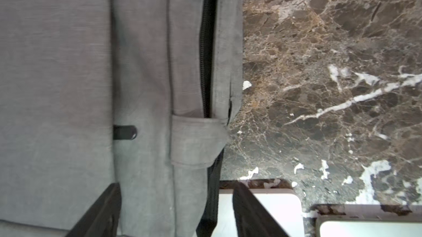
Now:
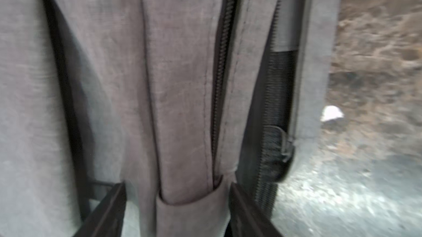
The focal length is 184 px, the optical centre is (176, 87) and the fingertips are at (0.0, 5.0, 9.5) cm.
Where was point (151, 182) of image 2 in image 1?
[168, 105]
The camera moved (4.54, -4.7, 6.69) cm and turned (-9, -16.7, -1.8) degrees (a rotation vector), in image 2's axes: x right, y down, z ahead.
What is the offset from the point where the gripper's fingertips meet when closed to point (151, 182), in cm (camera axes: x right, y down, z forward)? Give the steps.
Same point in image 1: (168, 105)
Lens distortion: small
With the camera's turn undone = (168, 105) rotated by (9, 16.7, 1.8) degrees = (223, 77)
Disparity in y = 77 - 182 = -105 px
Pixels from centre = 77 - 87 = -10 px
Depth = (focal length × move down - pixels from centre × move ahead) / disparity = (184 × (-4.7) - (-10) × 6.69) / (-105) = (-864.8 - (-66.9)) / (-105) = -797.9 / (-105) = 7.6 cm
Right of the camera ≈ -1.0 cm
Down from the camera ≈ 3.7 cm
Offset = (right, down, depth) - fingertips = (-1.0, 3.7, 7.6) - (0.0, 5.0, 9.5) = (-1.0, -1.3, -1.9) cm
Between the fingers? no
